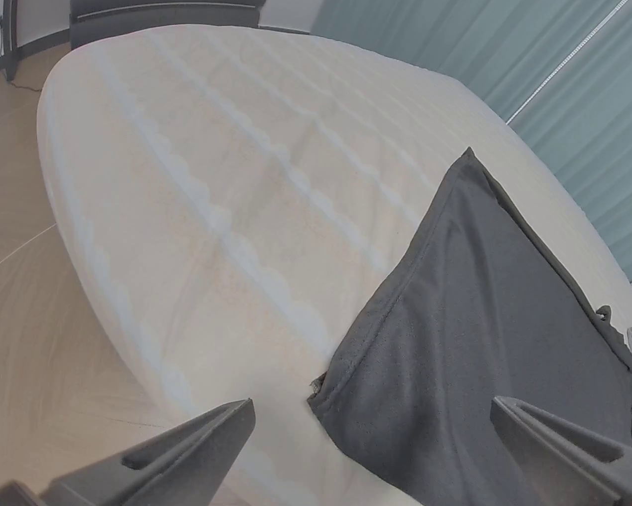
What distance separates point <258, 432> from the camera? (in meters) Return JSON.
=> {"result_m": 0.111}
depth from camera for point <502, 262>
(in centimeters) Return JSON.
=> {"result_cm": 24.4}
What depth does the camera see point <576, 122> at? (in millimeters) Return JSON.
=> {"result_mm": 854}
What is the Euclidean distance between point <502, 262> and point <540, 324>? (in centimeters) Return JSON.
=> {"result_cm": 8.4}
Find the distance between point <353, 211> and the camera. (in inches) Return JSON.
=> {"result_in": 8.4}
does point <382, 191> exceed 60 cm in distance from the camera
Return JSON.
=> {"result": false}
